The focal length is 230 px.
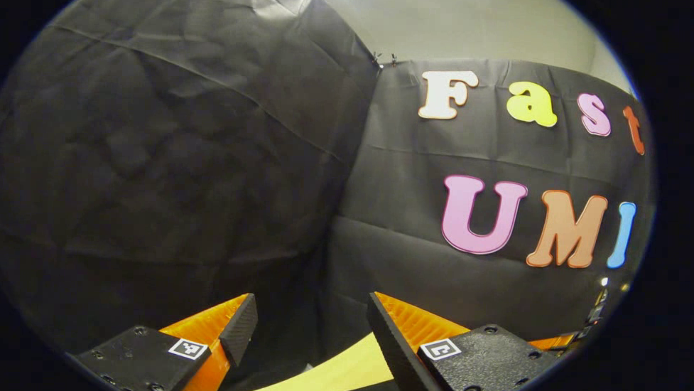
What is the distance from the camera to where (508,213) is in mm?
624

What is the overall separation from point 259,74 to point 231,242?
41.6 centimetres

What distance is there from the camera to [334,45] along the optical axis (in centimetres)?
67.6

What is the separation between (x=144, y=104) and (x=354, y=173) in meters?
0.816

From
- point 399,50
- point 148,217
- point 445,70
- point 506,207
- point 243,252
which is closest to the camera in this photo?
point 148,217

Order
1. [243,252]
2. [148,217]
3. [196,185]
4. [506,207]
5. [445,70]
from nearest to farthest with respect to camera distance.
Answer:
[148,217]
[196,185]
[243,252]
[506,207]
[445,70]

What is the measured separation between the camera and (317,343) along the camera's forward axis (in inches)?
29.79

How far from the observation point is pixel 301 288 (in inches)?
29.12

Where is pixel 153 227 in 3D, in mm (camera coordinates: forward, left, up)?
(250, 295, -61)

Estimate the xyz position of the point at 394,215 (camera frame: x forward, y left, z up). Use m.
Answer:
(0.824, -0.178, -0.083)

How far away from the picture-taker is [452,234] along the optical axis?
0.709 m

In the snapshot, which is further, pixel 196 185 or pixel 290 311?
pixel 290 311

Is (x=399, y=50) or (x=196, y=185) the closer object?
(x=196, y=185)

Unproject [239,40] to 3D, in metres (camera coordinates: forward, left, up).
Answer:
(0.313, 0.203, 0.356)

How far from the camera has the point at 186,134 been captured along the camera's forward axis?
11.02 inches

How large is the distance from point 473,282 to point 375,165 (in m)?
0.637

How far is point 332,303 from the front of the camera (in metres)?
0.792

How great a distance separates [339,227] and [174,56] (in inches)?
32.07

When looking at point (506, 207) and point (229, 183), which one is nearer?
point (229, 183)

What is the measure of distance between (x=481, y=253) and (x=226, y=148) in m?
0.798

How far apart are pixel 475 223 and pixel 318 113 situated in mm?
663

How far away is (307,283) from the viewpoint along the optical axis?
2.519 feet

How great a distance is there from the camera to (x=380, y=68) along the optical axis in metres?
1.085
